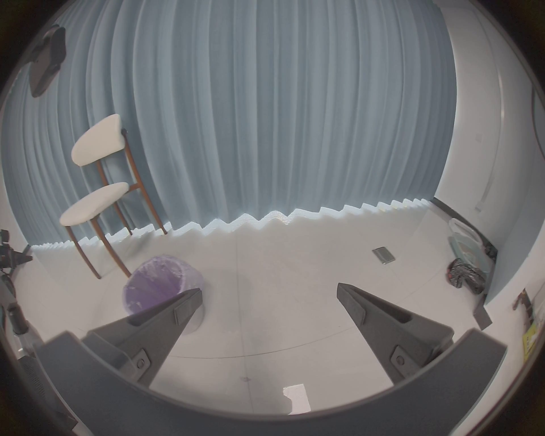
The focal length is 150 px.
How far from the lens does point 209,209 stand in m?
0.91

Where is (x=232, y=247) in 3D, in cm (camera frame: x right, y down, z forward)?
(-22.3, 16.4, 81.0)

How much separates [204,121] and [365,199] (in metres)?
1.24

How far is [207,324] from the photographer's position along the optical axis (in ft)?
1.51

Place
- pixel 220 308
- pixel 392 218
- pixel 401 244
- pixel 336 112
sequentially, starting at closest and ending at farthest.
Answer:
pixel 220 308
pixel 336 112
pixel 401 244
pixel 392 218

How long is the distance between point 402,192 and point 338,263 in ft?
3.61

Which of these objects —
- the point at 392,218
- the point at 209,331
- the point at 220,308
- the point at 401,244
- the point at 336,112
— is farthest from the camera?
the point at 392,218

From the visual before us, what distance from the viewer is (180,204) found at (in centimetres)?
85.6

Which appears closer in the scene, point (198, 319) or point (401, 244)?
point (198, 319)

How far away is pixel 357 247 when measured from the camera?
77.6 cm

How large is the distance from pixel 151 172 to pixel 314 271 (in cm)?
99.6

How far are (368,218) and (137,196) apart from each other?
5.513 feet

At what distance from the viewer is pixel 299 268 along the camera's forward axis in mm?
683

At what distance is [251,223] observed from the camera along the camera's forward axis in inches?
39.02

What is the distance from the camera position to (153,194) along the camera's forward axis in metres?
0.77

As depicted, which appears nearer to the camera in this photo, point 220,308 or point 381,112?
point 220,308

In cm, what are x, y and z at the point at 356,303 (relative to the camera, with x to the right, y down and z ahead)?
(5.0, 5.0, 7.1)

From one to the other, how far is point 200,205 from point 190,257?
0.31 m

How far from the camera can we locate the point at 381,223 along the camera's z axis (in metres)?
0.96

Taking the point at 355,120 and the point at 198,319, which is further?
the point at 355,120

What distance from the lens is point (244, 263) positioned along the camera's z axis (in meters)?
0.72

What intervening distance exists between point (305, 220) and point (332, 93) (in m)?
0.81

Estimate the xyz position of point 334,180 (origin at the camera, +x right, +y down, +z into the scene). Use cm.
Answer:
(42.2, -25.6, 93.0)
